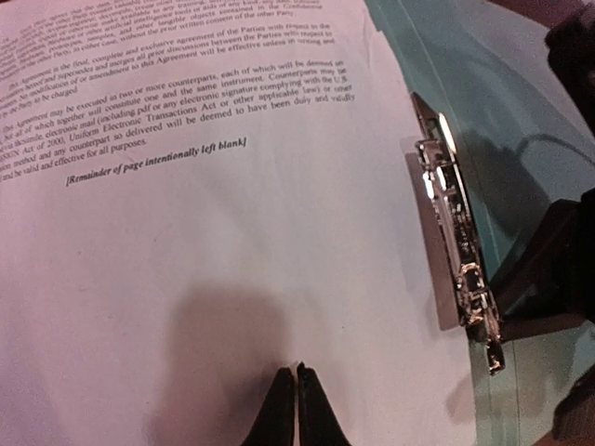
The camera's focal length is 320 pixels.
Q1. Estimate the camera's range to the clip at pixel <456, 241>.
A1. about 10.2 cm

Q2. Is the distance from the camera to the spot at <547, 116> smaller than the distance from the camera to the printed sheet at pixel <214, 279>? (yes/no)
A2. no

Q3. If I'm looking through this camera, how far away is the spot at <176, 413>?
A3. about 8.7 cm

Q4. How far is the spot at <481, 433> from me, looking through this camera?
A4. about 10.3 cm

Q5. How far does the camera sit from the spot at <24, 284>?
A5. about 8.4 cm

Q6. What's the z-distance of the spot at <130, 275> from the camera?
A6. about 9.4 cm

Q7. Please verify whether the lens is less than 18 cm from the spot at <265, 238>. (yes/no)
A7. yes

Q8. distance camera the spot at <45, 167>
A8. about 9.4 cm

